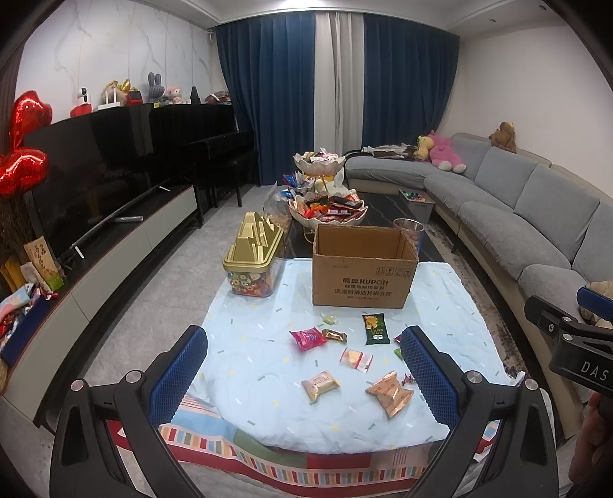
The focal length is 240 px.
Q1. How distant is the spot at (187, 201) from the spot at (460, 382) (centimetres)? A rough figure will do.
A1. Just about 189 cm.

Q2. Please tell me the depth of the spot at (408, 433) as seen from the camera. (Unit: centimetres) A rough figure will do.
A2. Around 29 cm.

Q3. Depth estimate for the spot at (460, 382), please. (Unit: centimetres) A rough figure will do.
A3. About 6 cm from the camera.

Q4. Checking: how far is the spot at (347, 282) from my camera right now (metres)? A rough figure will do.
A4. 0.51 m.

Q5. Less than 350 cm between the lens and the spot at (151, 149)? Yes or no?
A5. Yes

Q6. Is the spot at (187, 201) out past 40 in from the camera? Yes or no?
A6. Yes

